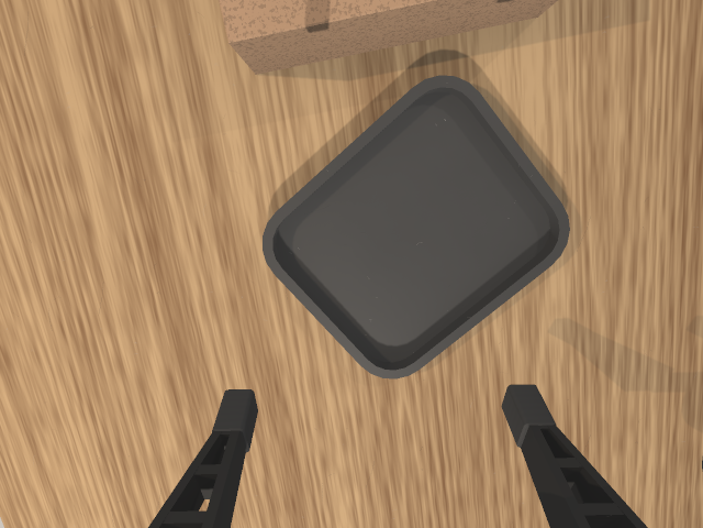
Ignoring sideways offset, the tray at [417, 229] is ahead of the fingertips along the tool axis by 18.4 cm.
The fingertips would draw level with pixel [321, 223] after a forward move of 18.5 cm.
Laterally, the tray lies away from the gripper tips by 4.5 cm right.
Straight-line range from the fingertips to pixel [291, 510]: 30.2 cm.
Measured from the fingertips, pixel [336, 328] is 17.5 cm away.
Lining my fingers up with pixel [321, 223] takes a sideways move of 3.1 cm left.
